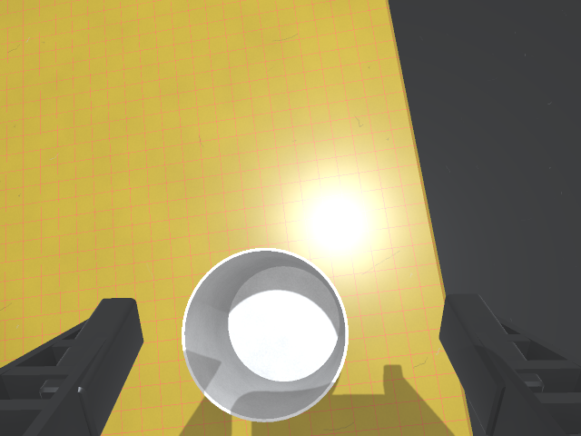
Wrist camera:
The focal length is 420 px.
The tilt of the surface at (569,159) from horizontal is 0°.
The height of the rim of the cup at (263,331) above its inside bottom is 2.4 inches.
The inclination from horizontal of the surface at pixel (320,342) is 0°.
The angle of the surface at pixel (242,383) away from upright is 1°.
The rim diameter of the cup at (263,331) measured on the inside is 2.3 inches.
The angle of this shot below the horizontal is 78°.
